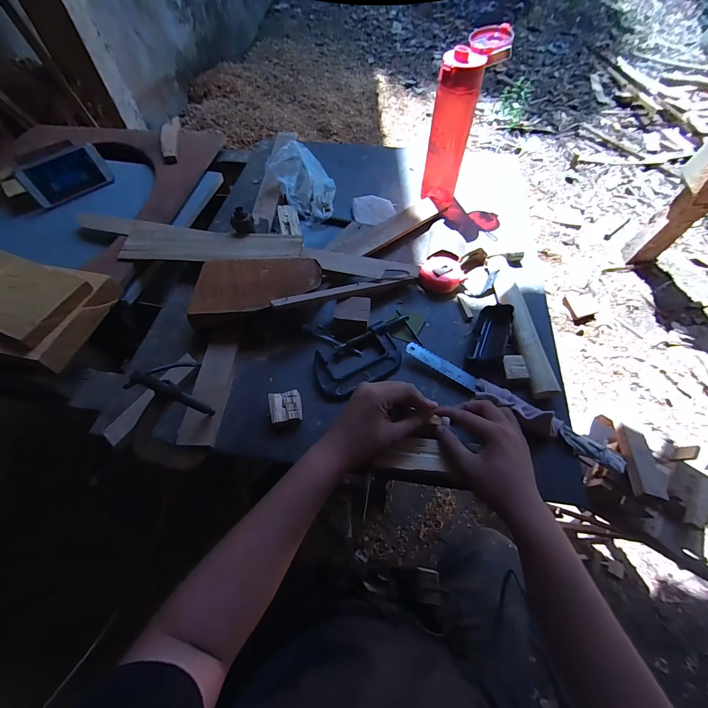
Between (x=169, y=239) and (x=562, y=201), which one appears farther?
(x=562, y=201)

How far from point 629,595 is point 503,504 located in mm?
1063

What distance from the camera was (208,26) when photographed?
1.898 meters

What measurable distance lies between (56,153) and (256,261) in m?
0.562

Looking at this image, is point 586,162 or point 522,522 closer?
point 522,522

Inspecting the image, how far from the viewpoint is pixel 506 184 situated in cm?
194.1

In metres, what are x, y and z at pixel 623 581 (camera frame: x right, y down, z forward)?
(0.810, 0.685, 0.982)

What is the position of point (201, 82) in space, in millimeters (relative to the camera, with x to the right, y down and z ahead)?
(-849, -1516, 1820)

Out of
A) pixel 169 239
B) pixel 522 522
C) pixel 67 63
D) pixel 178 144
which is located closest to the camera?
pixel 522 522

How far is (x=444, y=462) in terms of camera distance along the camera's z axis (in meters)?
0.394

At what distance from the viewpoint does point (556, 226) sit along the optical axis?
1788mm

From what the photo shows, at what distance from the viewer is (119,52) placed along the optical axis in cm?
127.2

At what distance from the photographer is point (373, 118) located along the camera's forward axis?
7.020ft

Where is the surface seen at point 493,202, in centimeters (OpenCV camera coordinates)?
(79.0, -85.4, 184.3)

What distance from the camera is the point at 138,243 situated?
1.939 ft

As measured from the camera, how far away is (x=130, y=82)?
1.348 metres

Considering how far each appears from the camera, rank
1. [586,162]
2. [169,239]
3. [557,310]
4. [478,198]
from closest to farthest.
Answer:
[169,239] < [557,310] < [478,198] < [586,162]

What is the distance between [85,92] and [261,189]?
0.766m

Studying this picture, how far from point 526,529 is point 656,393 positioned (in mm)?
1406

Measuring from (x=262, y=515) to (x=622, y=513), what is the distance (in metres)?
0.802

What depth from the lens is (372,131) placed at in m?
2.062

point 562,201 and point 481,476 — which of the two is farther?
point 562,201

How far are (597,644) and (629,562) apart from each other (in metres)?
1.009
